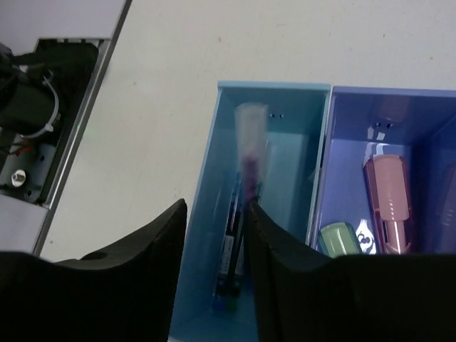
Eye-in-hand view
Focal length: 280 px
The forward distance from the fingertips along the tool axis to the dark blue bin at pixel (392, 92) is 2 inches.
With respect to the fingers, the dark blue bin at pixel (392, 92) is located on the right.
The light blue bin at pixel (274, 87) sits 3 inches from the gripper's fingertips.
